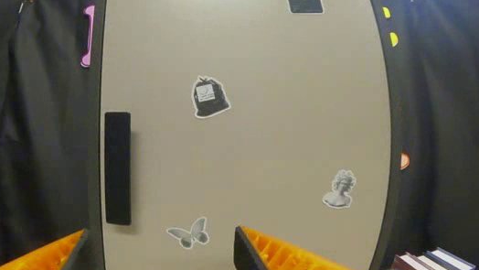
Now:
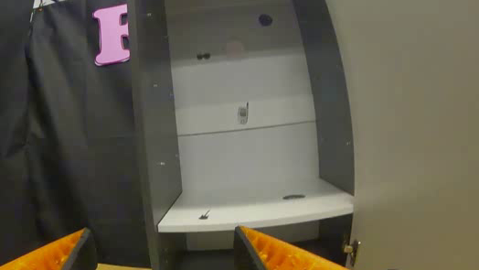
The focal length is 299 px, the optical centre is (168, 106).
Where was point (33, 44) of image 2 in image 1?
[17, 38]
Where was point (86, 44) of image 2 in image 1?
[73, 42]
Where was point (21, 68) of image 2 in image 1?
[9, 61]
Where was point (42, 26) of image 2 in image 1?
[30, 19]
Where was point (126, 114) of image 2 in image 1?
hidden
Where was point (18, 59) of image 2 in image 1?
[7, 52]
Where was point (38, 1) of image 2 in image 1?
out of view
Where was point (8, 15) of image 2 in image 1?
out of view
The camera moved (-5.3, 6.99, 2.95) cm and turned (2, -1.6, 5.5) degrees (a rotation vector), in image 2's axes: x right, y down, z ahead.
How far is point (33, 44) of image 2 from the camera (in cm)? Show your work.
Same point in image 1: (17, 38)
Lens distortion: too large to triangulate
Depth by eye ≈ 120.0 cm
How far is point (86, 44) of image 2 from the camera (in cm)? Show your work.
Same point in image 1: (73, 42)
Lens distortion: too large to triangulate
Depth by eye ≈ 119.1 cm
